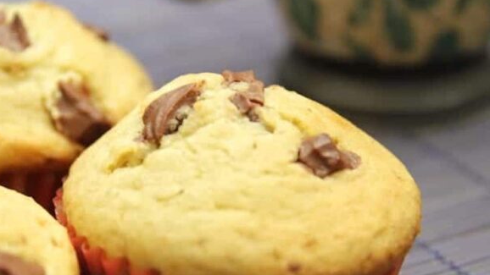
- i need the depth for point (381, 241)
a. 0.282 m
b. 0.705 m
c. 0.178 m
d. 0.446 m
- a
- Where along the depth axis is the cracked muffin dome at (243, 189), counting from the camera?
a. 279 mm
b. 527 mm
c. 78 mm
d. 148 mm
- a
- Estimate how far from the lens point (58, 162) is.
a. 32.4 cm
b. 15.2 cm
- a
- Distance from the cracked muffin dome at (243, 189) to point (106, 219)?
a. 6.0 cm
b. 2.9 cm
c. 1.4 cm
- b
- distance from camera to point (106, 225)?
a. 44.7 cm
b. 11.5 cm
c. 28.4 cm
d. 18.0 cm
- c
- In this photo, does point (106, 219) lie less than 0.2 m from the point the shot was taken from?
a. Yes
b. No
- b
